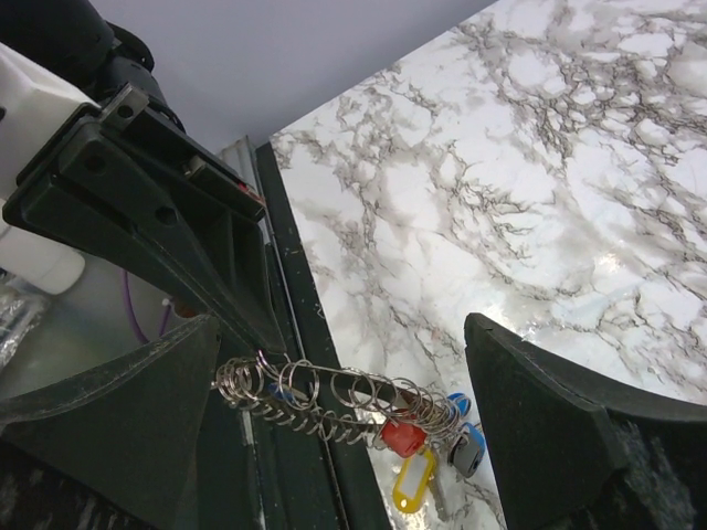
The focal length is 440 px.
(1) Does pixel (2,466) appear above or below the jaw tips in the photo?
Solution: below
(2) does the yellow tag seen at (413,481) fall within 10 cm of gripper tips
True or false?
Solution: false
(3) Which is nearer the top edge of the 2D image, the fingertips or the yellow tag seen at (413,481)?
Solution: the fingertips
